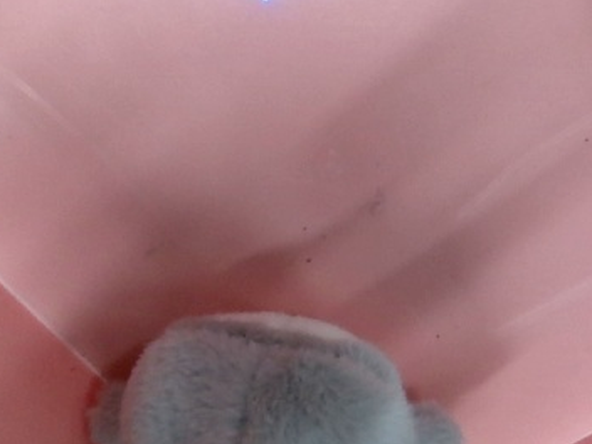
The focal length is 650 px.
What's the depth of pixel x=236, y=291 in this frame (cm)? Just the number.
21.6

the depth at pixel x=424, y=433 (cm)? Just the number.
19.3

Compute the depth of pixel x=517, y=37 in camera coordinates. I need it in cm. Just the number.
18.6

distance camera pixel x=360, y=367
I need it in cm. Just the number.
18.2

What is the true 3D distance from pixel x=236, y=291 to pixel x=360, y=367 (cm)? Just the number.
5.4

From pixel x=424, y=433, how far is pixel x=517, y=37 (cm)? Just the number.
11.9

